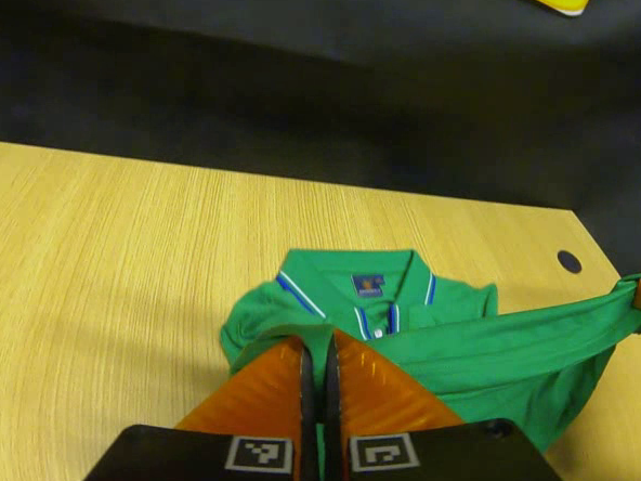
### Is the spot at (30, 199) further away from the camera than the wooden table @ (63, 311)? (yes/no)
Yes.

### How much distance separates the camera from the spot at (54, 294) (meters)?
Estimated at 0.251 m.

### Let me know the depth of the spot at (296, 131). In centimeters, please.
Roughly 41.0 cm.

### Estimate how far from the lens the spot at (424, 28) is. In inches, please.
About 12.0 in from the camera.

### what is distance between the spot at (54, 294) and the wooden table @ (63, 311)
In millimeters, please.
Just about 24 mm.

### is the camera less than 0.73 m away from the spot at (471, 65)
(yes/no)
Yes.

